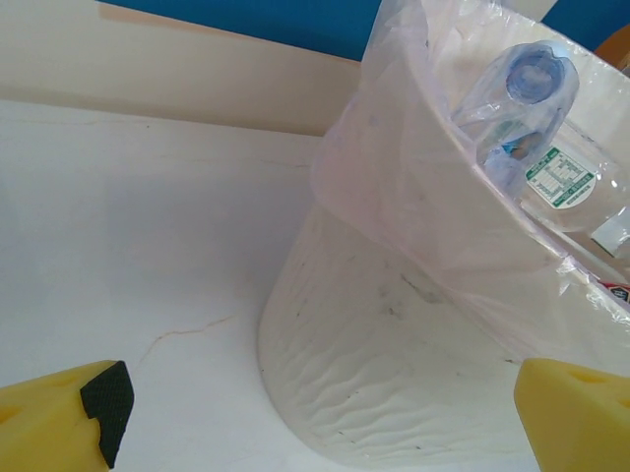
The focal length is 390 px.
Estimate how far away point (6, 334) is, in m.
0.30
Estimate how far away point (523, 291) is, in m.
0.12
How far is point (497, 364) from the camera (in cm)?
14.5
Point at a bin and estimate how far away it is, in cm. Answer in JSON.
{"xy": [399, 329], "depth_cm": 17.4}
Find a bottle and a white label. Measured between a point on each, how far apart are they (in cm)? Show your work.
Bottle: at (517, 105), depth ≈ 23.8 cm
White label: at (563, 182), depth ≈ 25.5 cm
Gap in the image plane ≈ 6.0 cm
Depth gap = 25.5 − 23.8 = 1.7 cm
Total distance = √(gap in the image plane² + depth gap²) = √(6.0² + 1.7²) = 6.2 cm
